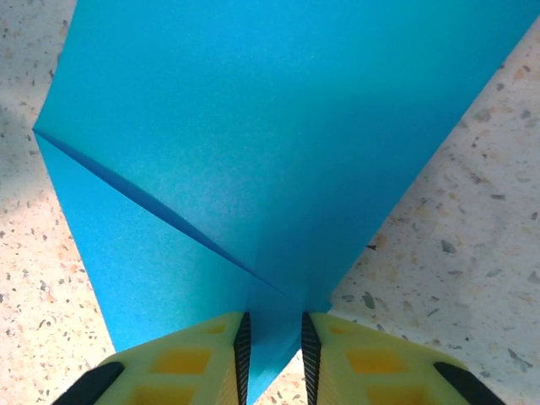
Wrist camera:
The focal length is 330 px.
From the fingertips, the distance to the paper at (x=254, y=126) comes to 2 inches.
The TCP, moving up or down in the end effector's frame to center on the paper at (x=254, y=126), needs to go 2 inches up.
